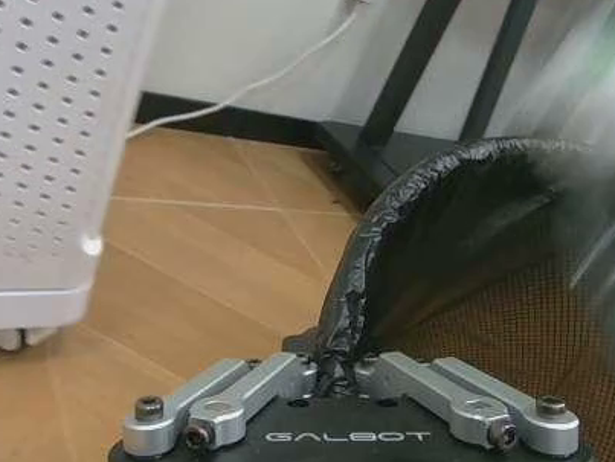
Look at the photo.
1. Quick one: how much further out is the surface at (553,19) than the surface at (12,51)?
945 millimetres
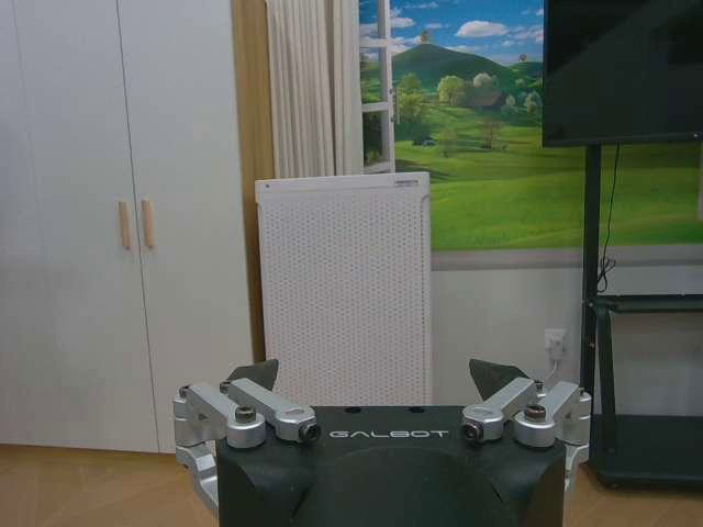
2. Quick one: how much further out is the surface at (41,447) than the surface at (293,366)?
306 millimetres
